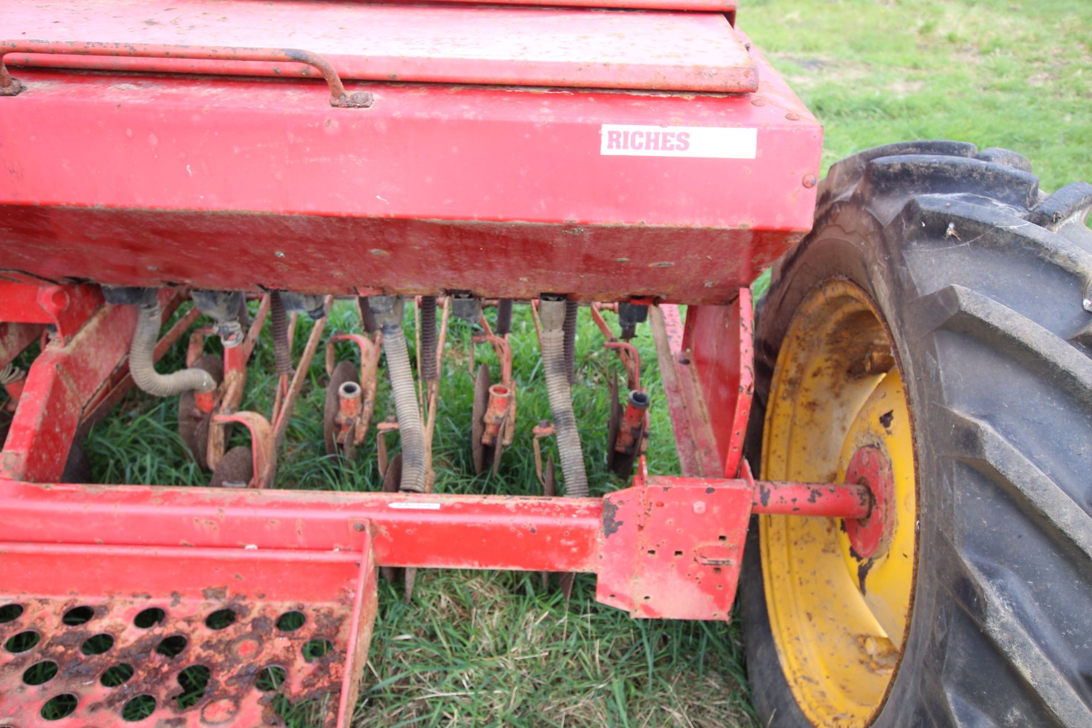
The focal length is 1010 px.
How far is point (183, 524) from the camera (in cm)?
189.1
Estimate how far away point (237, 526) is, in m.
1.899
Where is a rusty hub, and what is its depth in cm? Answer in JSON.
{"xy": [881, 495], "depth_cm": 192.5}
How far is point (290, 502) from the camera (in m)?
1.917
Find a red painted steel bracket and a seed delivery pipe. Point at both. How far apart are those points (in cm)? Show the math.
Red painted steel bracket: pixel (674, 548), depth ~ 193.2 cm
Seed delivery pipe: pixel (562, 396), depth ~ 235.0 cm
Offset in the image plane ~ 34.6 cm
Depth offset = 235.0 - 193.2 = 41.8 cm
Total distance = sqrt(offset in the image plane**2 + depth offset**2) = sqrt(34.6**2 + 41.8**2) = 54.3 cm
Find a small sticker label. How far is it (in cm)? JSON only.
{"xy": [678, 142], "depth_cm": 161.5}
